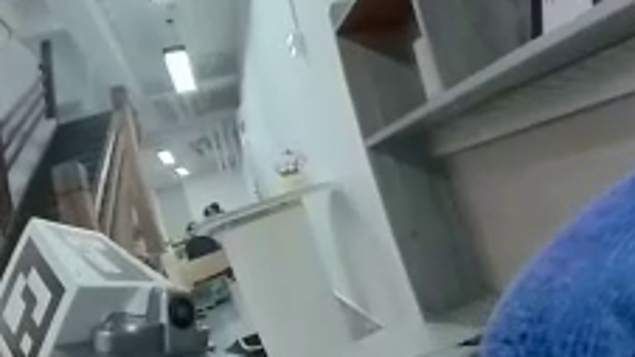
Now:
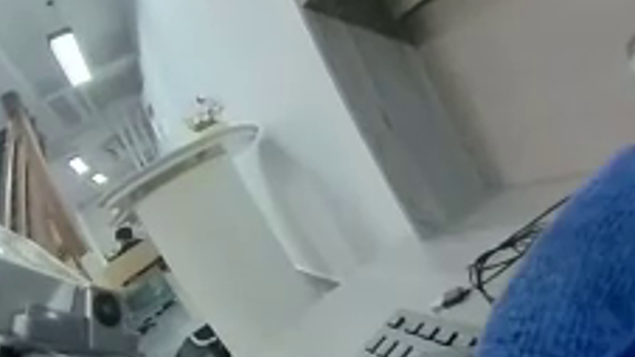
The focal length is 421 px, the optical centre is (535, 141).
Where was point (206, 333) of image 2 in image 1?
[253, 340]
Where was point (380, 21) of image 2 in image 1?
[422, 158]
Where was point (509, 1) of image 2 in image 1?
[504, 173]
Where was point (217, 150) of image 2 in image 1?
[296, 202]
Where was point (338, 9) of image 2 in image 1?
[392, 151]
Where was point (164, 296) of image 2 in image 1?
[219, 294]
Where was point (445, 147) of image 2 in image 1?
[456, 256]
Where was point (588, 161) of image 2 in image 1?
hidden
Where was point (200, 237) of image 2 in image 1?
[270, 269]
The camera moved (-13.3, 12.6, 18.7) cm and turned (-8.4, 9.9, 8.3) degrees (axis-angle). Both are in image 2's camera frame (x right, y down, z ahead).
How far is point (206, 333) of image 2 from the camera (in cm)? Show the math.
In image 1: (253, 340)
Lens distortion: too large to triangulate
Depth ~ 112.1 cm
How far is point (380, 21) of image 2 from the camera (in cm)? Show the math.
In image 1: (422, 158)
Lens distortion: too large to triangulate
Depth ~ 54.2 cm
